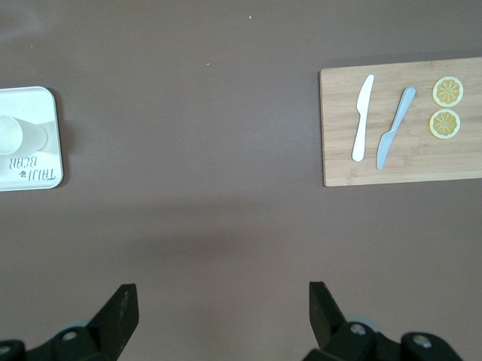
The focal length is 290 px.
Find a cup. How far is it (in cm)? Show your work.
Position in the image: (19, 137)
Edges: (23, 120), (23, 153)
Span in pixels = 153 - 120 = 33 px
Actual span ≈ 6.5 cm
Depth = focal length · actual span / span in pixels = 290 · 6.5 / 33 = 57.1 cm
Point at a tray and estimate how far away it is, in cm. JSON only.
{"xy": [38, 101], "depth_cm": 62.8}
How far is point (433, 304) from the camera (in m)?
0.621
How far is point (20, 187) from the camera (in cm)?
64.4
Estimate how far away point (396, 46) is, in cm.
58.2
